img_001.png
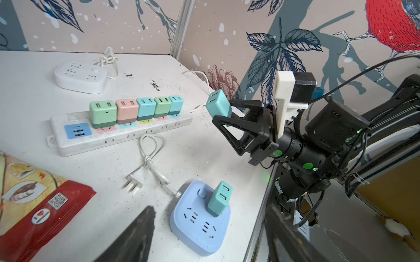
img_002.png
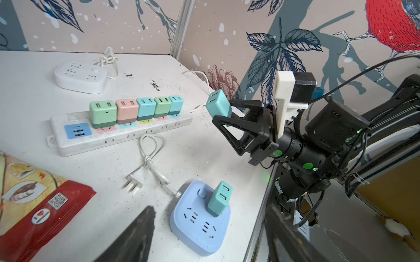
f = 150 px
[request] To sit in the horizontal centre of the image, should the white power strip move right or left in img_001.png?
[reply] right
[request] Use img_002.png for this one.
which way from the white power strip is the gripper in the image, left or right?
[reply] right
